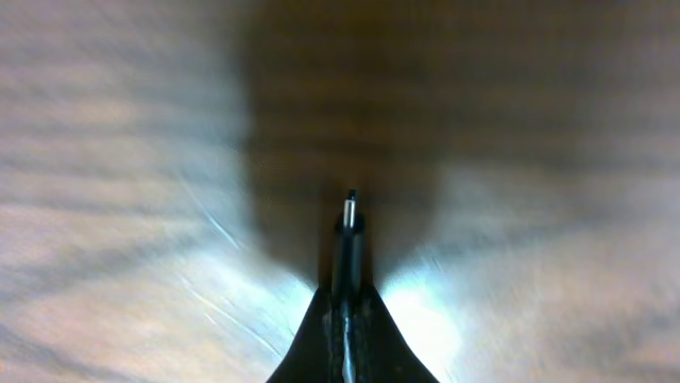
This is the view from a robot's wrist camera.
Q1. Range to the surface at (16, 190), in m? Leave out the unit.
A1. 0.09

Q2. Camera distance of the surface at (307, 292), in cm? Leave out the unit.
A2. 9

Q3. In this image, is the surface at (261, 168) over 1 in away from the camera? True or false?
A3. true

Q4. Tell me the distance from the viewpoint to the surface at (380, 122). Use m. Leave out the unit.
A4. 0.07

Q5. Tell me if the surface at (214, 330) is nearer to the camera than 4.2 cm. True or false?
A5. false

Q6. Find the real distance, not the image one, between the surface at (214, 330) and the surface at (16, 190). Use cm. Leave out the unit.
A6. 6

